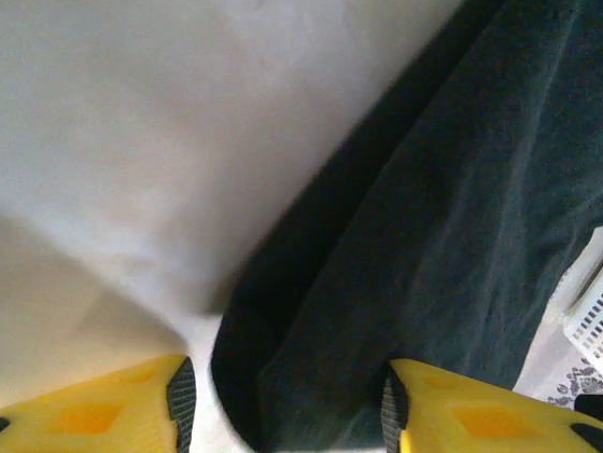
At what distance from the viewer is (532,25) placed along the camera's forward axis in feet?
0.31

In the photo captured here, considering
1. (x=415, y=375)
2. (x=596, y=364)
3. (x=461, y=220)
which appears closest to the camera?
(x=415, y=375)

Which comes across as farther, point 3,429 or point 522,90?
point 522,90

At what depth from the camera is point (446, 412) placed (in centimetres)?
6.8

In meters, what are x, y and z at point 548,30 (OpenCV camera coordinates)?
(0.055, -0.044, 0.096)

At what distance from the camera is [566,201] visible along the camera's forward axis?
0.501 ft

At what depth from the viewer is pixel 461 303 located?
0.12 metres

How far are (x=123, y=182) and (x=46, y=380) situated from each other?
4.0cm

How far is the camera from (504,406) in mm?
71

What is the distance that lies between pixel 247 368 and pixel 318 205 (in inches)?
1.55

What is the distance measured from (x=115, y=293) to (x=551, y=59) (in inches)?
4.24

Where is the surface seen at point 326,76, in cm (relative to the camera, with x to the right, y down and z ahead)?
(0.5, -2.8, 7.8)

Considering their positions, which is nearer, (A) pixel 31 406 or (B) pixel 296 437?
(A) pixel 31 406

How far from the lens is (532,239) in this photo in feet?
0.53

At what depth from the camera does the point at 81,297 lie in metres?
0.07

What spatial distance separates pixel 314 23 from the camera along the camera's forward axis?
7.0 cm

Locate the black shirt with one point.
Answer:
(464, 178)

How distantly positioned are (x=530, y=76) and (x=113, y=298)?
0.10 meters
